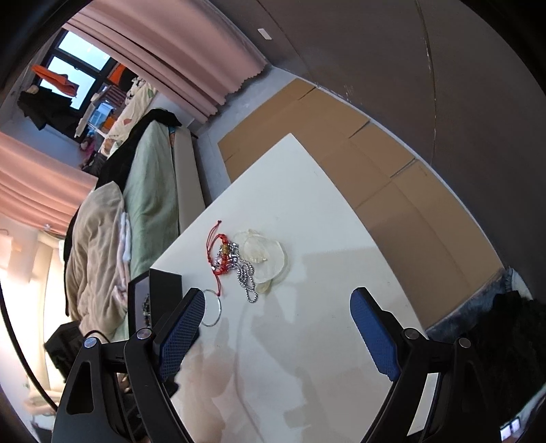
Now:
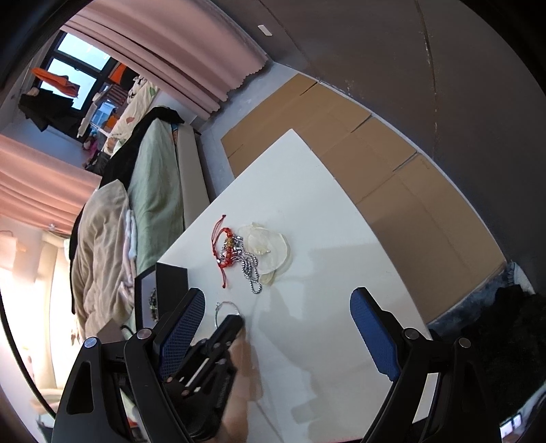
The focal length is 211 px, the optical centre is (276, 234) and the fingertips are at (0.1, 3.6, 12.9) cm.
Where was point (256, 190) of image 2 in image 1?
[252, 195]
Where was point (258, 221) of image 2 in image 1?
[254, 228]
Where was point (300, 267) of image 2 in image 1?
[297, 273]
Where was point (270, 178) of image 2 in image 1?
[267, 183]
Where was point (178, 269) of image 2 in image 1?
[172, 276]
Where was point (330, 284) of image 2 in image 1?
[327, 290]
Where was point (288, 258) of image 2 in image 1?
[286, 267]
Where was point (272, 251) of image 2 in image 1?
[269, 259]
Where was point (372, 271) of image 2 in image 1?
[369, 276]
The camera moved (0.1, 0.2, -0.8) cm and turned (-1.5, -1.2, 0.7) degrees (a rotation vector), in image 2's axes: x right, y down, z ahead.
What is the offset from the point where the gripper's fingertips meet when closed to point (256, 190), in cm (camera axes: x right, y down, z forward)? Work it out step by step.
In image 1: (252, 195)
Lens distortion: small
Without the rotation = (252, 195) rotated by (1.5, 1.2, -0.7) degrees = (256, 190)
Parallax in x = 256 − 256 = 0 px, too small to triangulate
Depth ≈ 27.2 cm
Right of the camera = (x − centre x) × depth / focal length = (256 − 276) × 27.2 / 211 = -2.6 cm
Down from the camera = (y − centre y) × depth / focal length = (190 − 234) × 27.2 / 211 = -5.7 cm
From the fingertips = (right, down, depth) − fingertips = (-2.6, -5.7, 27.2) − (0.1, 3.6, 12.9) = (-2.7, -9.3, 14.3) cm
Would the fingertips close on that exact spot? no
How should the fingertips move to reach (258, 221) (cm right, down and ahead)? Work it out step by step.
In image 1: (254, 228)
Lens distortion: small
Without the rotation = (254, 228) rotated by (1.5, 1.2, -0.7) degrees = (258, 223)
Parallax in y = 223 − 221 = 2 px, too small to triangulate
Depth ≈ 25.6 cm
Right of the camera = (x − centre x) × depth / focal length = (258 − 276) × 25.6 / 211 = -2.2 cm
Down from the camera = (y − centre y) × depth / focal length = (221 − 234) × 25.6 / 211 = -1.6 cm
From the fingertips = (right, down, depth) − fingertips = (-2.2, -1.6, 25.6) − (0.1, 3.6, 12.9) = (-2.3, -5.2, 12.7) cm
Would the fingertips close on that exact spot? no
